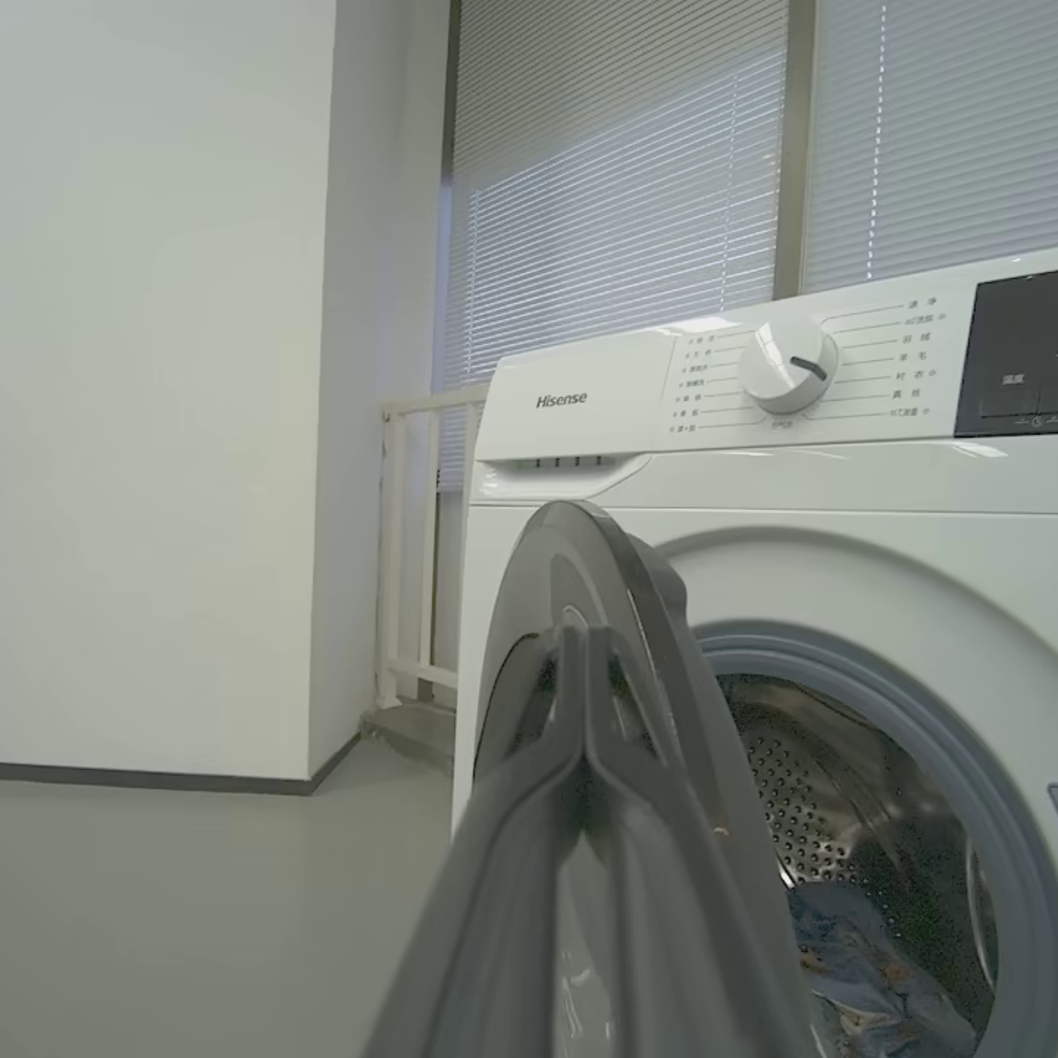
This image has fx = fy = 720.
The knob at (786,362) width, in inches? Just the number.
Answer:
2.0
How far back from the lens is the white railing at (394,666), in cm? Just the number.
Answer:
201.9
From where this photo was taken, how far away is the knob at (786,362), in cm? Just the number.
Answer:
41.2
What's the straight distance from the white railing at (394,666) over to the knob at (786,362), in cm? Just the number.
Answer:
178.0
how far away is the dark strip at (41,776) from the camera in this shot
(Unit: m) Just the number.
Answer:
1.678
